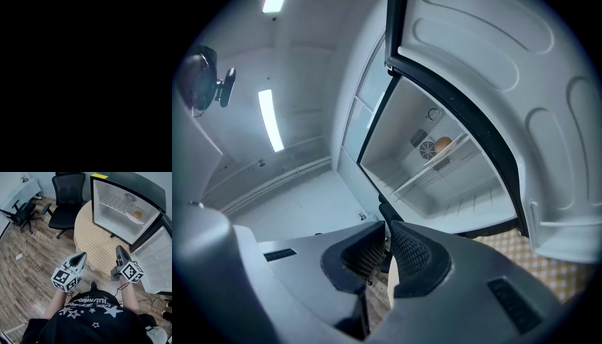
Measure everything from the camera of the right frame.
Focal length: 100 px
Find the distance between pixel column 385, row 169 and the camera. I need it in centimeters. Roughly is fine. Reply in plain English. Relative to the camera, pixel column 385, row 169 sits at a depth of 49cm.
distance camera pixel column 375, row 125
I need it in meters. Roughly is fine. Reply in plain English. The depth of pixel column 375, row 125 is 0.30m.
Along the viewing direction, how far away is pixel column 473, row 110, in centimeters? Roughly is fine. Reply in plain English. In camera coordinates, pixel column 473, row 110 has a depth of 9cm.
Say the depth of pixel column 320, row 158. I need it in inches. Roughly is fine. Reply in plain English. Pixel column 320, row 158 has a depth from the camera of 107in.
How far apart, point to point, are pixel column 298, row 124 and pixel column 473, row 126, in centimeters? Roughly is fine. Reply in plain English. The actual distance between pixel column 298, row 124 and pixel column 473, row 126 is close to 315cm.
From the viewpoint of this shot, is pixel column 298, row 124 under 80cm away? no
